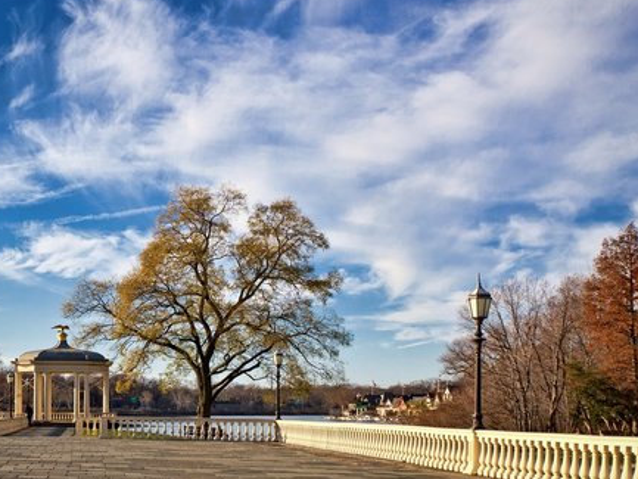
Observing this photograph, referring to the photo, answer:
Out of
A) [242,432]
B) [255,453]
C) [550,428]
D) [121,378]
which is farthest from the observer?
[550,428]

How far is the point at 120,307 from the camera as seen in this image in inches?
1440

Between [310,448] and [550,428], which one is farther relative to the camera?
[550,428]

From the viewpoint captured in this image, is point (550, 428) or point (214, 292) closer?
point (214, 292)

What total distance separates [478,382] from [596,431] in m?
46.8

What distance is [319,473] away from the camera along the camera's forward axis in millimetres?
16269

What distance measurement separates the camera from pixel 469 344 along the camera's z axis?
2357 inches

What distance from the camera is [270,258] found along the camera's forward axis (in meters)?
37.8

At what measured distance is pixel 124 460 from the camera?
1907 cm

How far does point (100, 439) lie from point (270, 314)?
10.4 meters

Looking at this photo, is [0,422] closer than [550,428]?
Yes

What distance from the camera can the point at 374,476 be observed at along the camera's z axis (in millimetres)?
15575

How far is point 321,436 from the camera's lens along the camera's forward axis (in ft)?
88.4

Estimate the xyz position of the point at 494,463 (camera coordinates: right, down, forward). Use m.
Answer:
(3.12, 4.00, 15.12)

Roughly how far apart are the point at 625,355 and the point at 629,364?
85 centimetres

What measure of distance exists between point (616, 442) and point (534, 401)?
5473 cm

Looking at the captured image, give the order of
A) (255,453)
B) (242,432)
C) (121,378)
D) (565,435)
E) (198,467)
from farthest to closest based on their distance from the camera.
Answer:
(121,378)
(242,432)
(255,453)
(198,467)
(565,435)

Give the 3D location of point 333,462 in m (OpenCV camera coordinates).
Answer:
(0.35, 5.38, 20.24)

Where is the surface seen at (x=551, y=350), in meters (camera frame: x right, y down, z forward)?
(16.75, 7.99, 61.44)

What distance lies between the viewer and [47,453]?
2119 centimetres

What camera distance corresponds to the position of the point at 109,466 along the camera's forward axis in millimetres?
16989

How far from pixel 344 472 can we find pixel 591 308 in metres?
41.1

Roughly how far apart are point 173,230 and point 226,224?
7.97ft
